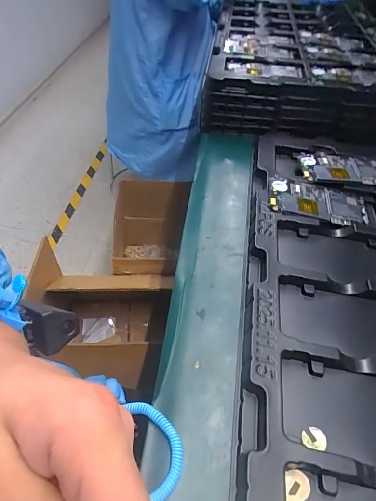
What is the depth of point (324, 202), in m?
0.414
